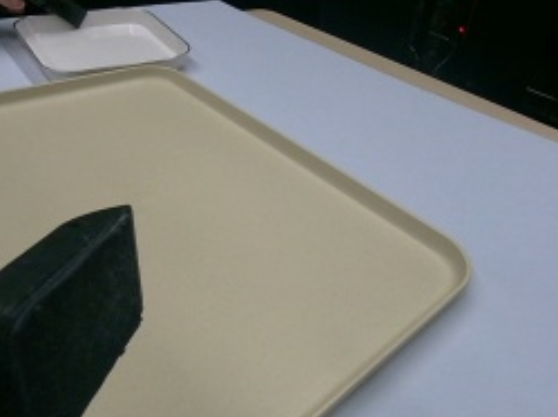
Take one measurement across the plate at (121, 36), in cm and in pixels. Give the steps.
Real size ≈ 15.6 cm
Edge pixels: (29, 46), (176, 34)
Size in the image = sqrt((176 - 29)^2 + (46 - 34)^2) = 147 px
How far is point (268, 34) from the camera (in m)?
0.666
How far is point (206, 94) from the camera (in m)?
0.454
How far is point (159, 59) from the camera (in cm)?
54.0
